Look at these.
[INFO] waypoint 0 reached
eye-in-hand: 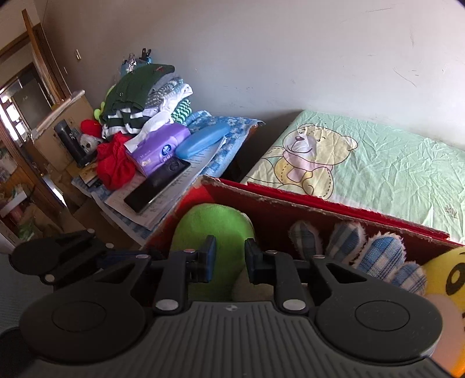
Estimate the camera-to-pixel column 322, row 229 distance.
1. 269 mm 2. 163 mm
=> 2
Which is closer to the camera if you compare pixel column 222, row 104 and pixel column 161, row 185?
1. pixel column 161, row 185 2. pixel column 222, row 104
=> 1
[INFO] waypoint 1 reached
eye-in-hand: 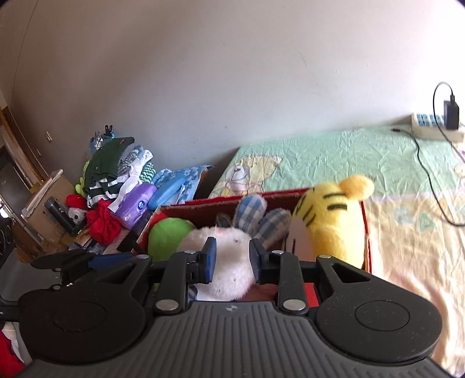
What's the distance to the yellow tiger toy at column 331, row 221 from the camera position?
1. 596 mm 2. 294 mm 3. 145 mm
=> 3
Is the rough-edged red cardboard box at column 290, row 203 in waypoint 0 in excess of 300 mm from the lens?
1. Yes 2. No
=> 2
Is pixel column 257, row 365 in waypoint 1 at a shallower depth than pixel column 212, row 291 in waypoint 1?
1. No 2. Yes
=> 2
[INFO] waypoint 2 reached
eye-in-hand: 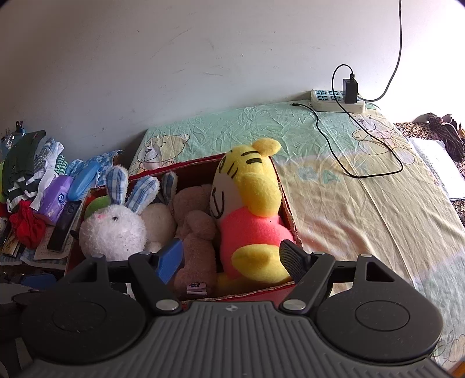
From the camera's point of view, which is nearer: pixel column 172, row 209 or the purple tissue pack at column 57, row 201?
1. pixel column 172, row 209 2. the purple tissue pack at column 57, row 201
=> 1
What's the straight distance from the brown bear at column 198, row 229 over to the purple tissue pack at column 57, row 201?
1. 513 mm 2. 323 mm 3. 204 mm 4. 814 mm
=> 1
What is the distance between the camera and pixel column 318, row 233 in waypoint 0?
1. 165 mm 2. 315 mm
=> 1
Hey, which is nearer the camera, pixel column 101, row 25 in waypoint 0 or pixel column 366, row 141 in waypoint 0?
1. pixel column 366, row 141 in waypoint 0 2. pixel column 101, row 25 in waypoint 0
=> 1
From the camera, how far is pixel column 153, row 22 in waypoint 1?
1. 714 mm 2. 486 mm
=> 2
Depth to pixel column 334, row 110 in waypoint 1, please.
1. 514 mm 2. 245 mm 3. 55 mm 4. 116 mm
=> 1
